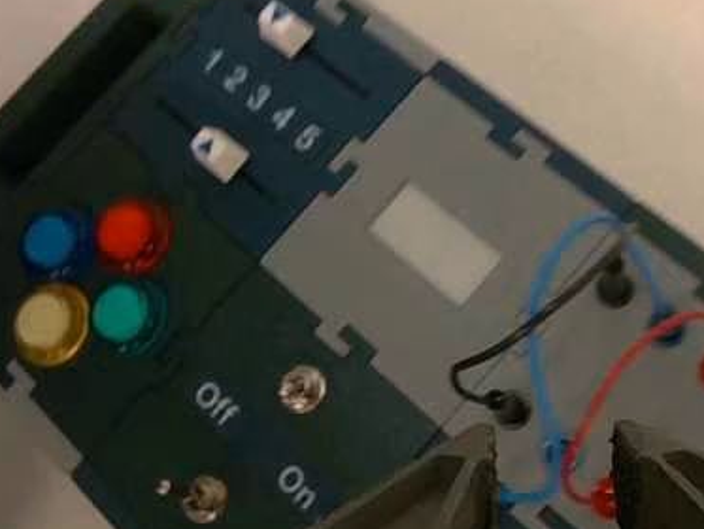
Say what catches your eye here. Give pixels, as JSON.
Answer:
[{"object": "red wire", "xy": [635, 354]}, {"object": "light blue wire", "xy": [540, 278]}]

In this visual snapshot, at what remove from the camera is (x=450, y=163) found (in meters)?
0.312

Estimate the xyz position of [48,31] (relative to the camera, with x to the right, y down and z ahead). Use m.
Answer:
(-0.173, -0.136, 0.521)

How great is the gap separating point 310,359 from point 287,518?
5.8cm

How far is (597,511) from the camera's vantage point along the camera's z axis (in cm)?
25.5

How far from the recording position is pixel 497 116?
31.1 centimetres

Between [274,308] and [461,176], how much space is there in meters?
0.088

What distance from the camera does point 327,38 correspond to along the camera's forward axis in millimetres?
346

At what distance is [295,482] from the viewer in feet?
0.972

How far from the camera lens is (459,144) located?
0.313m

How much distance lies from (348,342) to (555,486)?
93 millimetres

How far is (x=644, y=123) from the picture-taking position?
380mm

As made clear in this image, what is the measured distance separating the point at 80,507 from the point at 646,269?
30.5 cm

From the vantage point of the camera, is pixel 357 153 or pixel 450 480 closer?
pixel 450 480

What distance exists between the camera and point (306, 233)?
324 millimetres

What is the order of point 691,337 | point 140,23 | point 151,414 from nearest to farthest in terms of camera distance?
point 691,337, point 151,414, point 140,23

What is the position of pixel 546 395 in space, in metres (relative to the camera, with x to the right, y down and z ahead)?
(0.068, 0.046, 0.273)

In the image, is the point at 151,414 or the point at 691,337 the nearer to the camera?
the point at 691,337
